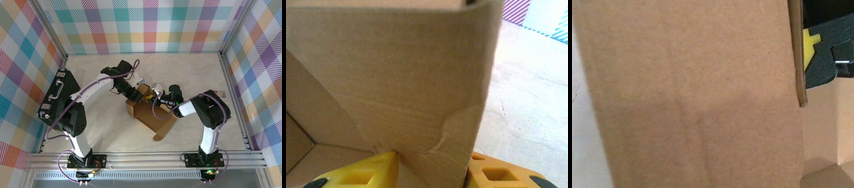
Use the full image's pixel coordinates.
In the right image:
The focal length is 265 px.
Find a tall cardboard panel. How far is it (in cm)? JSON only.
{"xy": [698, 120], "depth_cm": 6.1}
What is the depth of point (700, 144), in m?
0.062
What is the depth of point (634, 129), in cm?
5.7
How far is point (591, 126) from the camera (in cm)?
19.4
